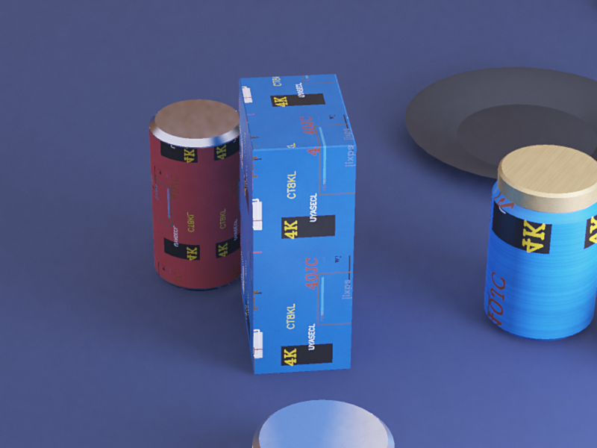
Input: Depth of the plate at (503, 116) from the viewer? Answer in metres.
Output: Approximately 1.51 m.
Input: Given the can at (196, 194) and the spot at (177, 94), return the one closer to the camera.
Output: Closer: the can at (196, 194)
Input: Guess how far the spot at (462, 41) is from the lens. Answer in metres.
Output: 1.64 m or so.
